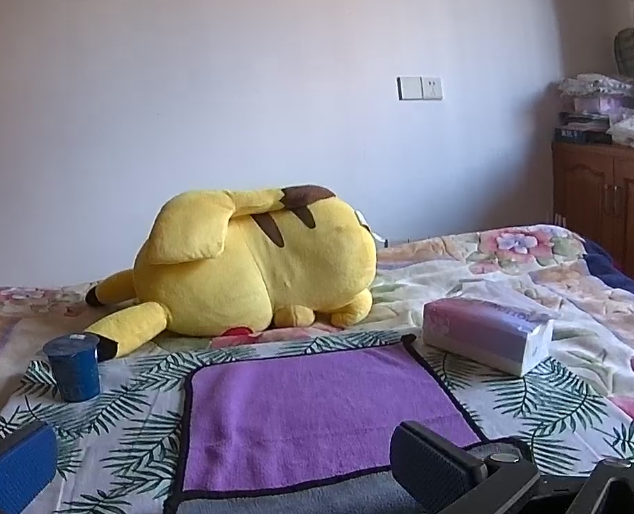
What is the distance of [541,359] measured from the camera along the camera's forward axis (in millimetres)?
605

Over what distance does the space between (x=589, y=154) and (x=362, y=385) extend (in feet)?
5.228

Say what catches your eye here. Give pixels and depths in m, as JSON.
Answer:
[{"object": "purple towel", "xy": [312, 416], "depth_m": 0.503}, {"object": "tissue pack", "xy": [488, 335], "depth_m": 0.598}, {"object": "yellow plush toy", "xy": [258, 261], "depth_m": 0.788}, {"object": "blue cup", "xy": [74, 367], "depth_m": 0.525}]

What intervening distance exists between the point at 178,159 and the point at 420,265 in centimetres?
101.1

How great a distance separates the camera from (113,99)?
163.9 cm

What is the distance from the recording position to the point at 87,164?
167.0cm

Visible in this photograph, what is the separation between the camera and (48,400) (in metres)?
0.532

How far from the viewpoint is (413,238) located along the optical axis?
6.347ft

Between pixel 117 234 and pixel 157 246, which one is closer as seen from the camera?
pixel 157 246

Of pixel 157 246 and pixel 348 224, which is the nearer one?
pixel 157 246

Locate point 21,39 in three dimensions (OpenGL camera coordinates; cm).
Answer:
(-101.0, 81.4, -151.6)

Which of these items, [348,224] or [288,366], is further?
[348,224]

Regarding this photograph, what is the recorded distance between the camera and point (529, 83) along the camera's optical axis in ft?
6.145

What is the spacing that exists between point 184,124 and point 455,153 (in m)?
0.987

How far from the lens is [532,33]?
1.833m

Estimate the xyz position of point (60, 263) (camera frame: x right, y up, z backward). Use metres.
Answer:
(-0.928, -0.013, -1.731)

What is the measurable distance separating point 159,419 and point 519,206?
180.7 cm

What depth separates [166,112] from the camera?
1684 millimetres
